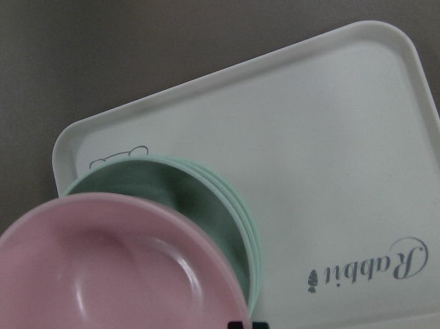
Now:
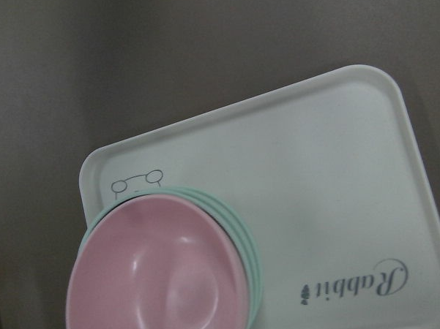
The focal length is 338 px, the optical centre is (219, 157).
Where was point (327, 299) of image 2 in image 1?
[338, 285]
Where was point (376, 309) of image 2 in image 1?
[393, 295]
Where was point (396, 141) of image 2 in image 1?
[411, 105]
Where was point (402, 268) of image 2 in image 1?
[421, 248]
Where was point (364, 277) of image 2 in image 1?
[379, 259]
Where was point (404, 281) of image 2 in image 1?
[424, 262]
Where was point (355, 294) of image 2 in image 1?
[369, 278]
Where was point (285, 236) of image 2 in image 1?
[288, 216]
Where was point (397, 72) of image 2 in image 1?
[411, 28]
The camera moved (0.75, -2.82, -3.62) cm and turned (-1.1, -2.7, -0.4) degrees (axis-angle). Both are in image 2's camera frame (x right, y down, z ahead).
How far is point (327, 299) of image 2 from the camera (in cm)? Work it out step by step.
Match in image 1: (338, 285)
Lens distortion: small
Without the rotation = (338, 285) rotated by (1.1, 2.7, 0.4) degrees = (354, 281)
Disparity in x = 354 − 327 = 27 px
Pixels from centre = 354 − 219 = 135 px
Depth = (focal length × move right − pixels from centre × move ahead) / disparity = (338 × 0.75 − 135 × (-3.62)) / 27 = (253.5 − (-488.7)) / 27 = 742.2 / 27 = 27.5 cm
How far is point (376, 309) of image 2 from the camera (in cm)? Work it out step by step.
Match in image 1: (393, 295)
Lens distortion: small
Without the rotation = (393, 295) rotated by (1.1, 2.7, 0.4) degrees = (411, 292)
Disparity in x = 411 − 376 = 35 px
Pixels from centre = 411 − 219 = 192 px
Depth = (focal length × move right − pixels from centre × move ahead) / disparity = (338 × 0.75 − 192 × (-3.62)) / 35 = (253.5 − (-695.04)) / 35 = 948.54 / 35 = 27.1 cm
